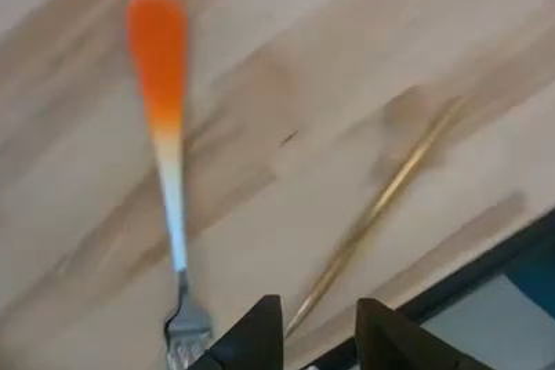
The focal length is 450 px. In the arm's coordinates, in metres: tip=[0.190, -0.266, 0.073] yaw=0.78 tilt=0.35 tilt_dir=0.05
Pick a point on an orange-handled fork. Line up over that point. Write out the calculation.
Orange-handled fork: at (167, 151)
Going straight down, the gripper lands at: (253, 180)
Offset right in the image ≈ -0.030 m
Offset up in the image ≈ 0.016 m
Image right, in the arm's axes = (cos(yaw), sin(yaw)) = (cos(0.78), sin(0.78)) = (0.711, 0.703)
Image up, in the arm's axes = (-sin(yaw), cos(yaw)) = (-0.703, 0.711)
Move = offset right * image right + offset up * image up = -0.030 * (0.711, 0.703) + 0.016 * (-0.703, 0.711) = (-0.033, -0.010) m
New position = tip + move = (0.190, -0.266) + (-0.033, -0.010) = (0.157, -0.276) m
Length of the move = sqrt((-0.033)^2 + (-0.010)^2) = 0.034 m
Lined up before moving (within 0.02 m)? 0.034 >= 0.02, so no
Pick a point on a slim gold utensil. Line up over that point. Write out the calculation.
Slim gold utensil: at (376, 207)
Going straight down, the gripper lands at: (253, 180)
Offset right in the image ≈ 0.052 m
Offset up in the image ≈ -0.018 m
Image right, in the arm's axes = (cos(yaw), sin(yaw)) = (cos(0.78), sin(0.78)) = (0.711, 0.703)
Image up, in the arm's axes = (-sin(yaw), cos(yaw)) = (-0.703, 0.711)
Move = offset right * image right + offset up * image up = 0.052 * (0.711, 0.703) + (-0.018) * (-0.703, 0.711) = (0.050, 0.024) m
New position = tip + move = (0.190, -0.266) + (0.050, 0.024) = (0.240, -0.242) m
Length of the move = sqrt(0.050^2 + 0.024^2) = 0.055 m
Lined up before moving (within 0.02 m)? 0.055 >= 0.02, so no
